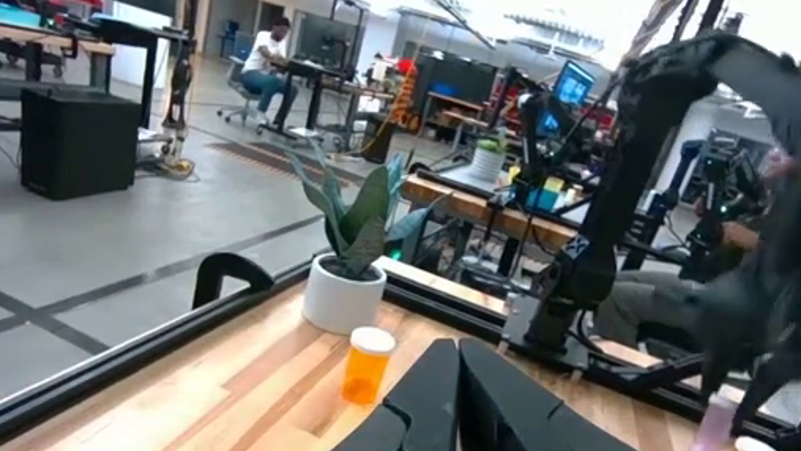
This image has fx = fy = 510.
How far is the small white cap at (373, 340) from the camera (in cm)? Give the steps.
Actual size: about 4.6 cm
Endpoints: (350, 340), (394, 340)
Apparent size = 394 - 350 = 44 px
Depth = focal length * actual size / apparent size = 510 * 4.6 / 44 = 53.3 cm
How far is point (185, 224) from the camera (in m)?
3.150
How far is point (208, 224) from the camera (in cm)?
325.1
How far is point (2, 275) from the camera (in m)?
2.136
